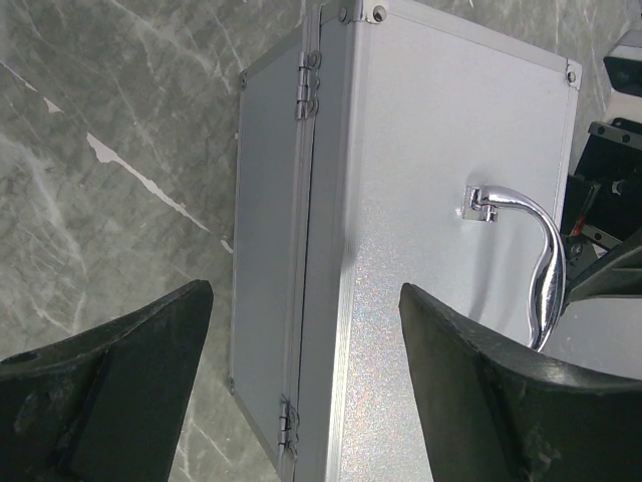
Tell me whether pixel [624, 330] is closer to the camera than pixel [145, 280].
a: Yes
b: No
b
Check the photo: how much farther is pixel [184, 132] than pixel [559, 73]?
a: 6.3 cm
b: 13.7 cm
a
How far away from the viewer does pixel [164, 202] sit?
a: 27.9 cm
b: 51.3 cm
a
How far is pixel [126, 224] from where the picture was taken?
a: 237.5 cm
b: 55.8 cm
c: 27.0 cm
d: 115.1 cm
c
